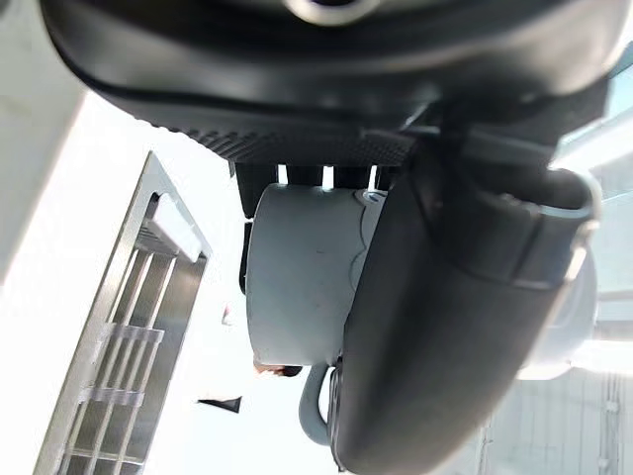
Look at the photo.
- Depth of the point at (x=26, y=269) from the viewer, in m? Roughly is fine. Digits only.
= 0.15
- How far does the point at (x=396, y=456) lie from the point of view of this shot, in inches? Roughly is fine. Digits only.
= 3
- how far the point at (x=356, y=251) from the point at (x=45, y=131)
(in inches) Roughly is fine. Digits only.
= 7
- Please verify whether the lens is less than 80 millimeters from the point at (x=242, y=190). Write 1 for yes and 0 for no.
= 0
